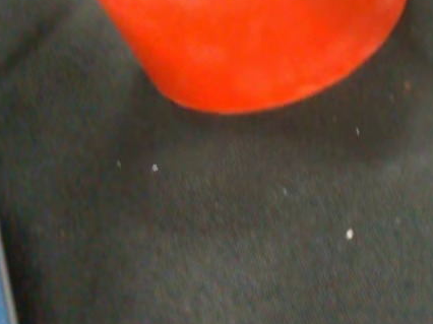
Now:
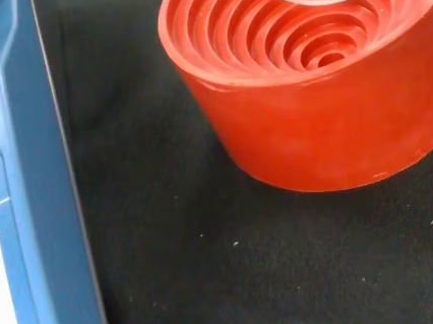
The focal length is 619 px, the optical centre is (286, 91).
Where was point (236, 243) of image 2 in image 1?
[155, 167]
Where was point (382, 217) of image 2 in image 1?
[307, 130]
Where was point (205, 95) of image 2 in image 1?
[110, 1]
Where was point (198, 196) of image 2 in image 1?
[117, 125]
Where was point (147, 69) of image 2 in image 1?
[72, 7]
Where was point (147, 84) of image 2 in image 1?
[71, 22]
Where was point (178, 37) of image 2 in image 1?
out of view
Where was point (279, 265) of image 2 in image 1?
[197, 185]
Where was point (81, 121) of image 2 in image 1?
[0, 61]
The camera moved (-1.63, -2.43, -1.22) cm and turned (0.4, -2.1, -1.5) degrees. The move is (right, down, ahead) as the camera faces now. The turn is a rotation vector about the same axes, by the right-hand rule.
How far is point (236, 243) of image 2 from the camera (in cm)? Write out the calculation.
Match in image 1: (155, 167)
Lens distortion: small
Without the rotation = (155, 167) rotated by (-0.4, 2.1, 1.5) degrees = (176, 168)
Disparity in y = 168 - 243 = -75 px
Pixels from centre = 168 - 91 = 77 px
Depth = (focal length * move down - pixels from centre * move ahead) / disparity = (619 * (-2.43) - 77 * (-1.22)) / (-75) = (-1504.17 - (-93.94)) / (-75) = -1410.23 / (-75) = 18.8 cm
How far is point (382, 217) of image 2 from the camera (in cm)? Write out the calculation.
Match in image 1: (307, 130)
Lens distortion: small
Without the rotation = (307, 130) rotated by (-0.4, 2.1, 1.5) degrees = (329, 135)
Disparity in y = 135 - 217 = -82 px
Pixels from centre = 135 - 91 = 44 px
Depth = (focal length * move down - pixels from centre * move ahead) / disparity = (619 * (-2.43) - 44 * (-1.22)) / (-82) = (-1504.17 - (-53.68)) / (-82) = -1450.49 / (-82) = 17.7 cm
